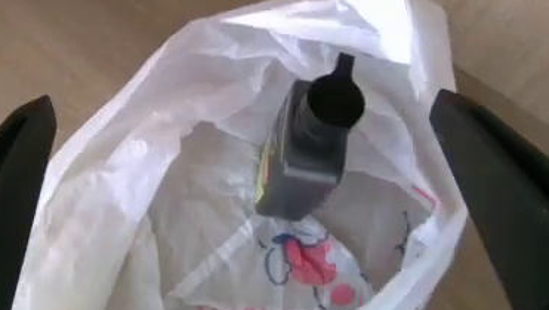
- the bottle camera distance: 269 millimetres.
- depth of the point at 138,187: 332 millimetres.
- open bag pixel: 117,254
